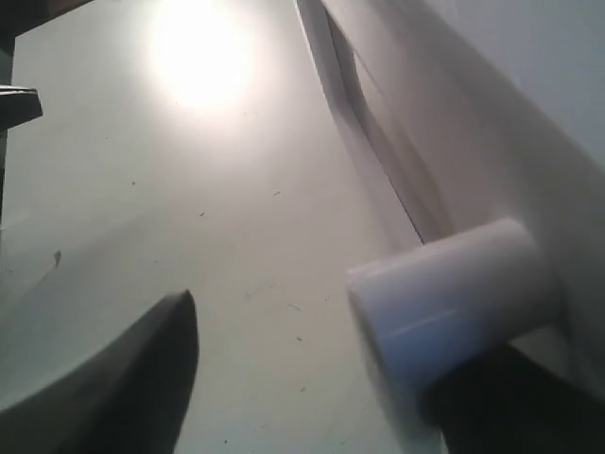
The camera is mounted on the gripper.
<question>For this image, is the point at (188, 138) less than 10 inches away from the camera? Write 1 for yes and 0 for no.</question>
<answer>0</answer>
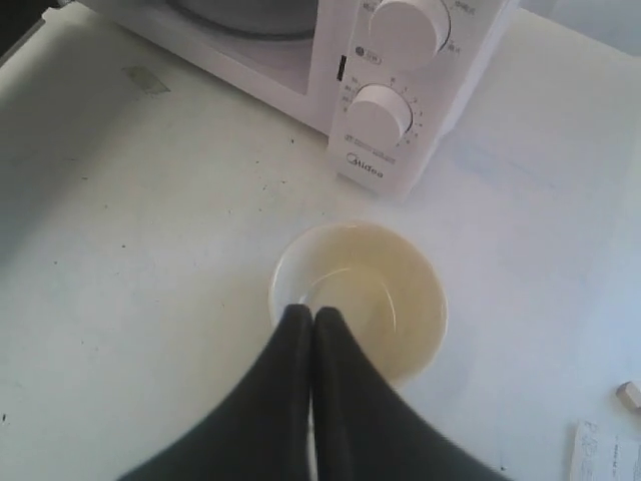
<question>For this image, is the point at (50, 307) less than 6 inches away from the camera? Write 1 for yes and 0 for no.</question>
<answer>0</answer>
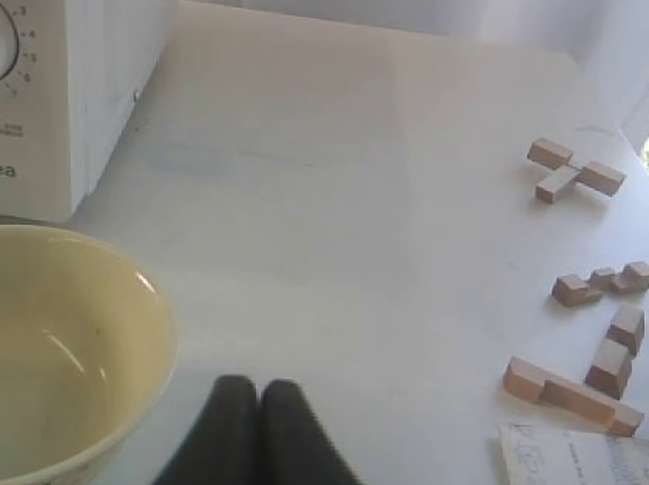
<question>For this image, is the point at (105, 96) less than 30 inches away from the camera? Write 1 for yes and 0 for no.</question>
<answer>1</answer>
